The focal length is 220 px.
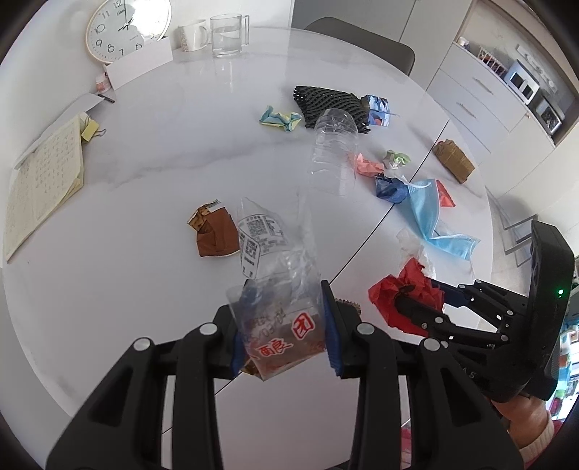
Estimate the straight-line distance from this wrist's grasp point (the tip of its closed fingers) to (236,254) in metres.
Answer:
0.127

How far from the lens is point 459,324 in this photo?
0.771 ft

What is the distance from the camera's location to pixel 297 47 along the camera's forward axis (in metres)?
0.498

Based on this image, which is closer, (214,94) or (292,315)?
(292,315)

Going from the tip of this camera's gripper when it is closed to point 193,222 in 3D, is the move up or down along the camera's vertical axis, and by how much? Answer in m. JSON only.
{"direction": "up", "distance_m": 0.051}

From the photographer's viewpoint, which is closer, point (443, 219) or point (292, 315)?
point (292, 315)

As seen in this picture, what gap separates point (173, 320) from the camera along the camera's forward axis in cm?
20.8

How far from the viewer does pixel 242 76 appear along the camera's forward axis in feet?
1.290

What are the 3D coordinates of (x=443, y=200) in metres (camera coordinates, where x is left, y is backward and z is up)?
(-0.249, -0.286, 0.057)

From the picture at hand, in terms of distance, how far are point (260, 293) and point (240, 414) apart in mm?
188

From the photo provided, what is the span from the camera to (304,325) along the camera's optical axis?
0.299ft

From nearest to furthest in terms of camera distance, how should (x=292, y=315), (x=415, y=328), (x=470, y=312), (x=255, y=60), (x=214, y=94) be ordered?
(x=292, y=315)
(x=415, y=328)
(x=470, y=312)
(x=214, y=94)
(x=255, y=60)

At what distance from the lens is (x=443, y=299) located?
16.0cm

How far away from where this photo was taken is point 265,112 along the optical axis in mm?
309

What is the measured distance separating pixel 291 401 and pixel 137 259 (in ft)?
0.781

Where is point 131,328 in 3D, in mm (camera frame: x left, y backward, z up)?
(174, -196, -105)

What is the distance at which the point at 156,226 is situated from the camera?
0.806ft

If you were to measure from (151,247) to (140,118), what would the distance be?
0.929ft

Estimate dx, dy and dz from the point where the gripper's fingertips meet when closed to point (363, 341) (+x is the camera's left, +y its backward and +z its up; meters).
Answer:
(-0.028, 0.060, -0.003)

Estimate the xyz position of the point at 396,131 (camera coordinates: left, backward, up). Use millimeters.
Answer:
(-220, -368, 208)

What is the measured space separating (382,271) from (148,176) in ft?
1.117

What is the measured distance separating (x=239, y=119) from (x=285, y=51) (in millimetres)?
373

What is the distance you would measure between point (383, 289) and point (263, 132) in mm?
279

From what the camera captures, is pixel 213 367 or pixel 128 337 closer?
pixel 213 367

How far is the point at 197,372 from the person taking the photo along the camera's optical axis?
0.055m

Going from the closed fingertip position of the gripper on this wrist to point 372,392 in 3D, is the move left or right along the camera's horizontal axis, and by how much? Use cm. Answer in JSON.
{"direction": "right", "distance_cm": 2.5}

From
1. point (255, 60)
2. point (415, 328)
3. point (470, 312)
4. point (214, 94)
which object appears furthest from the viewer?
point (255, 60)
